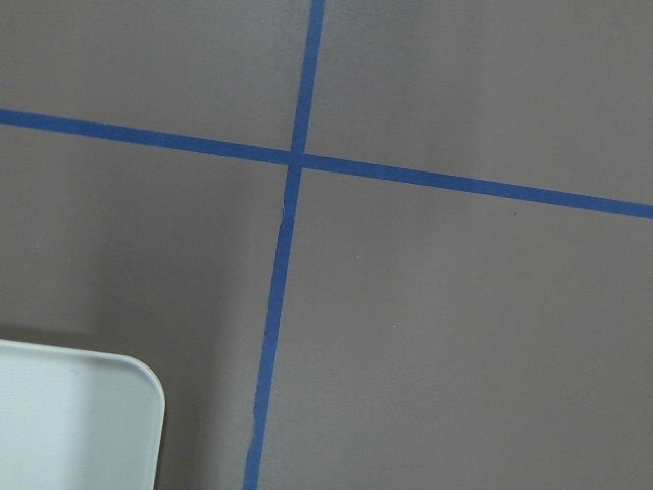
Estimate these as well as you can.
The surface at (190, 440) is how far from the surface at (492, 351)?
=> That's roughly 22.5 centimeters.
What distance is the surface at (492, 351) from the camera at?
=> I'd estimate 34.5 centimeters.
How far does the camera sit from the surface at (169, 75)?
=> Looks like 33.0 centimeters.
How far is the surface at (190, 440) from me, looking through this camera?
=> Around 32.9 centimeters.
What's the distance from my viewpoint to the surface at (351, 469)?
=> Looks like 33.7 centimeters.
